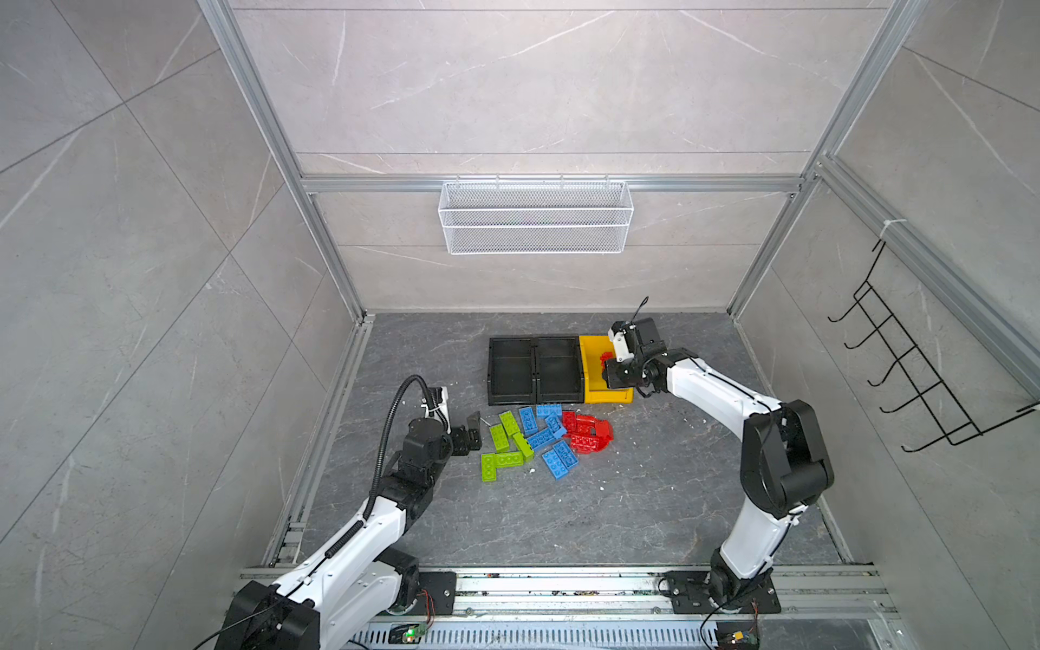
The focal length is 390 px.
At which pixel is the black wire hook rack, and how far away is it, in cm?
(958, 427), 59.0 cm
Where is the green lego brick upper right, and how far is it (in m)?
(509, 424), 0.963 m
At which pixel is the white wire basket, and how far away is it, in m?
(597, 223), 0.958 m
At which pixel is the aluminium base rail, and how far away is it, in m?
(864, 600), 0.747 m
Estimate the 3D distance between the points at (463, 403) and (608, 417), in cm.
37.3
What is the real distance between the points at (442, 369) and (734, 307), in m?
0.923
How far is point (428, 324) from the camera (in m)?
1.205
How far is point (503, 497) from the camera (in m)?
0.867
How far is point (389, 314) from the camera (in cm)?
123.8
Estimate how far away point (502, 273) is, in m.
1.165
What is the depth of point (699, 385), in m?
0.614
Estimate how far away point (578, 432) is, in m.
0.950
